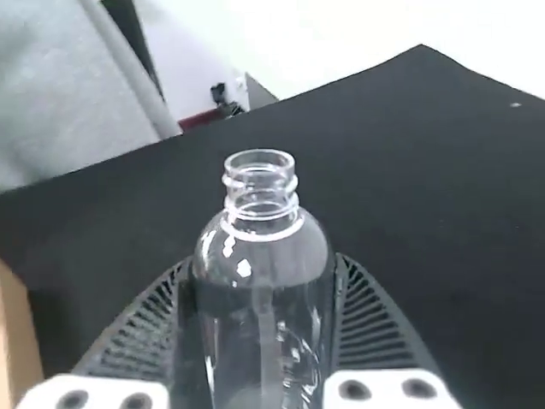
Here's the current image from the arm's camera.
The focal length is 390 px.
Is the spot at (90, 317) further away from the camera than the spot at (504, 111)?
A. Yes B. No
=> B.
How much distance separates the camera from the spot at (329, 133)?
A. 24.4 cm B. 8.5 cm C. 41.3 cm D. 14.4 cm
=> C.
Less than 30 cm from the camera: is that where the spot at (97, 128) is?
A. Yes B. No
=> B.
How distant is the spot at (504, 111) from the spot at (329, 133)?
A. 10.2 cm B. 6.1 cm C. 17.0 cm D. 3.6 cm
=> C.
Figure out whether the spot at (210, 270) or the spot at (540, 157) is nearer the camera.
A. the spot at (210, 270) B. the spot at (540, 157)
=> A.
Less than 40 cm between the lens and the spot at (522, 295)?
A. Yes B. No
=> A.
